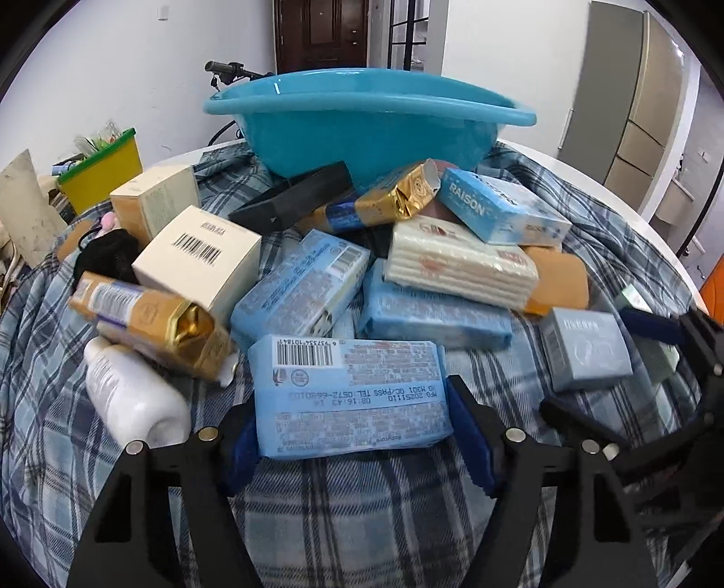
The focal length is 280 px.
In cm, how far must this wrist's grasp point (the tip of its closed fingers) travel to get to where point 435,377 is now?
4.1

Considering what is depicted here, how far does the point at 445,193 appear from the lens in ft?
0.51

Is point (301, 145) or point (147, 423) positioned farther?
point (301, 145)

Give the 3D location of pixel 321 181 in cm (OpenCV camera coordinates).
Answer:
(-2.5, -7.7, 16.0)

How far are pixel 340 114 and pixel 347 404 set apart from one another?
16.0 cm

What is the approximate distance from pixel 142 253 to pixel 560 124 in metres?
2.04

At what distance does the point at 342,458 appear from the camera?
0.10 m

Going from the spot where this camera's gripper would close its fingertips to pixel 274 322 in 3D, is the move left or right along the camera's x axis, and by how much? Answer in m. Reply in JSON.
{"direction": "left", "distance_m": 0.039}

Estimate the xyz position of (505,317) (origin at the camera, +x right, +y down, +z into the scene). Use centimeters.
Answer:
(7.2, 0.6, 12.6)

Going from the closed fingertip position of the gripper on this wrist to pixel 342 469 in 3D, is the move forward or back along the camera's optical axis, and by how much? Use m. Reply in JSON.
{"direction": "back", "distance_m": 0.032}

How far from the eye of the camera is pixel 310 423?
79 mm

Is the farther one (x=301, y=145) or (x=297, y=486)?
(x=301, y=145)

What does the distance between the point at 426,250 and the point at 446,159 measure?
4.32 inches

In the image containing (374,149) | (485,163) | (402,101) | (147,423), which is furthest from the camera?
(485,163)

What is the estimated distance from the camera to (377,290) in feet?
0.44

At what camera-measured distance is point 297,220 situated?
15.3 centimetres

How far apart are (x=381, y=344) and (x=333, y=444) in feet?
0.13

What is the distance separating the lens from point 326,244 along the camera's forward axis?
14.9cm

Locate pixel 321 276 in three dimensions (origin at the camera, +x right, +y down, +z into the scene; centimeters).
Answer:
(-1.9, -1.4, 13.6)

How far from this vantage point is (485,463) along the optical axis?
65 millimetres

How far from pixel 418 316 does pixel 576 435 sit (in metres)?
0.09

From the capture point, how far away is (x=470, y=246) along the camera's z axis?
0.12 metres

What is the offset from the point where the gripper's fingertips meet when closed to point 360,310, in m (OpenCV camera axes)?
(0.000, -0.032, 0.015)

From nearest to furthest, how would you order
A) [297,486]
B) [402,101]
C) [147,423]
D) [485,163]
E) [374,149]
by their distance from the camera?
[147,423]
[297,486]
[402,101]
[374,149]
[485,163]

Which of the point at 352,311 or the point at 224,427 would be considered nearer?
the point at 224,427

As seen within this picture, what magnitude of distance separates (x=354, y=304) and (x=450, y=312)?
0.163ft

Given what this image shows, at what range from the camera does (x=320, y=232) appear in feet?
0.51
